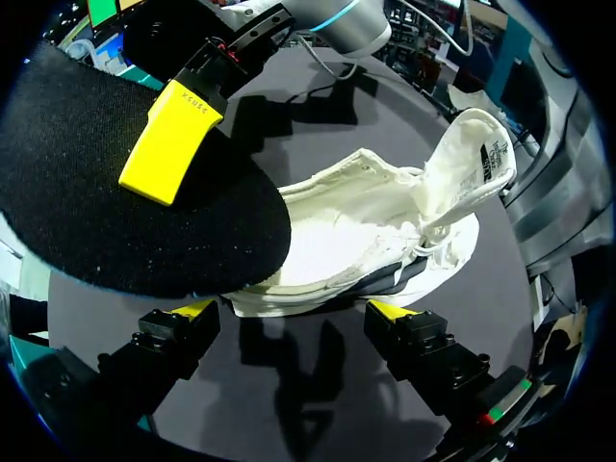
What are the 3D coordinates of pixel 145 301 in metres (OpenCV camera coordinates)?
(-0.183, 0.084, 0.177)

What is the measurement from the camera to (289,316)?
0.593ft

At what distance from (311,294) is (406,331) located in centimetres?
5.9

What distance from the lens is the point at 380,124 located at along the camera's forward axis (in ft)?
1.035

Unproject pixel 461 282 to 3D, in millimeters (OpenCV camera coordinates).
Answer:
(201, 65, 191)

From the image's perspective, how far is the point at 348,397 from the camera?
14.3cm

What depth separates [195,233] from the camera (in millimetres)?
65

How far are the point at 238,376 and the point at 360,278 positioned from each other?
15.2 centimetres

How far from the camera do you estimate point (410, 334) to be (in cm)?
6.2

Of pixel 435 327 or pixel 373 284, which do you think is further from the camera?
pixel 373 284

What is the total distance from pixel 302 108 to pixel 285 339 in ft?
1.200

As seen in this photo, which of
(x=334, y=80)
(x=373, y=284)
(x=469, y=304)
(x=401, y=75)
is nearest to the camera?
(x=373, y=284)

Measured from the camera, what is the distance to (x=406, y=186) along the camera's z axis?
0.131 meters

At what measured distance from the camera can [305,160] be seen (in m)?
0.267

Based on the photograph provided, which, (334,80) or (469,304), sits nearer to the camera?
(469,304)

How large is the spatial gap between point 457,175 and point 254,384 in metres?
0.241

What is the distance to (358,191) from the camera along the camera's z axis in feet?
0.470

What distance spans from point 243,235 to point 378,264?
0.072 meters

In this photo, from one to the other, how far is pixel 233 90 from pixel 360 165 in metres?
0.103

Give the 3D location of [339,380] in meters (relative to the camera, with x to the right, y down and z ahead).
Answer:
(0.036, 0.142, 0.152)

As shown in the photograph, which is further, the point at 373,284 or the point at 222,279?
the point at 373,284

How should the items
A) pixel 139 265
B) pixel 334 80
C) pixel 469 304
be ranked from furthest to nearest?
pixel 334 80 > pixel 469 304 > pixel 139 265

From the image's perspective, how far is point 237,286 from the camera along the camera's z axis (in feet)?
0.239
